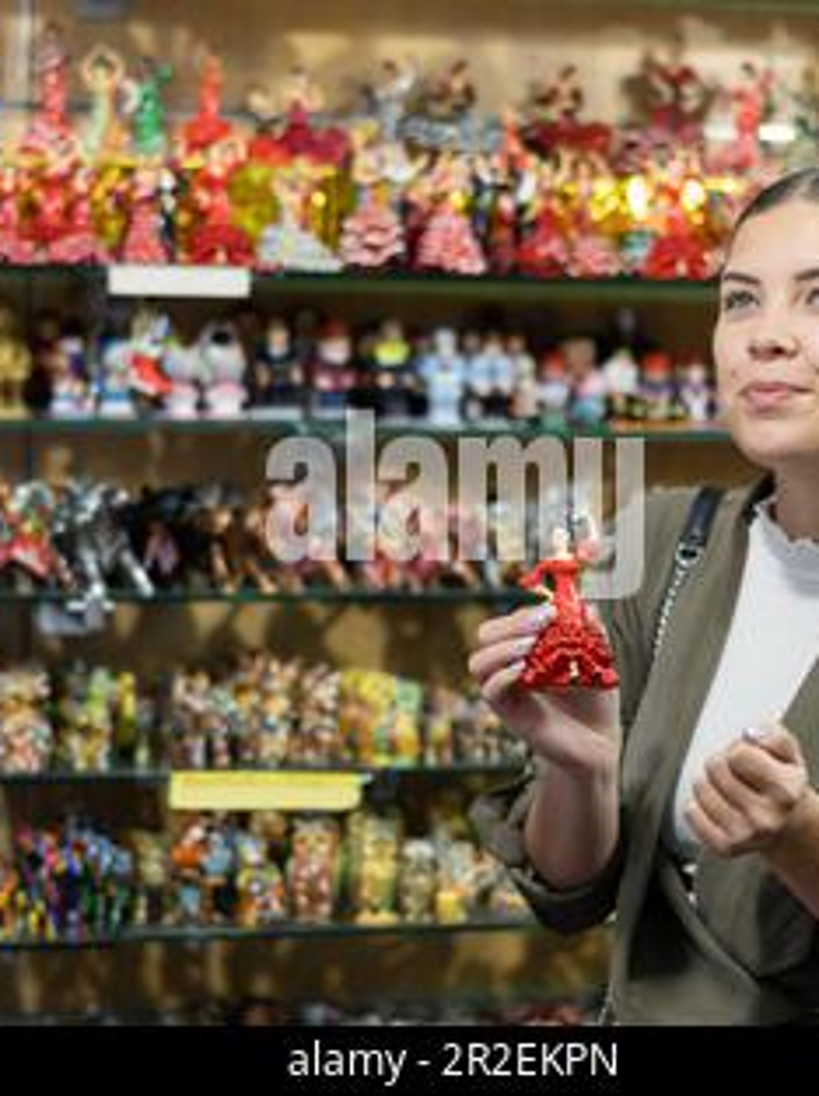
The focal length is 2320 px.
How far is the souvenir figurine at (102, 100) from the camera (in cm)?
389.3
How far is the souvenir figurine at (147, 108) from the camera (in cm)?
387.3
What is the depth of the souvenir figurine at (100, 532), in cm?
379.9
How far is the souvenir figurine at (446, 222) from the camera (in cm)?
386.9
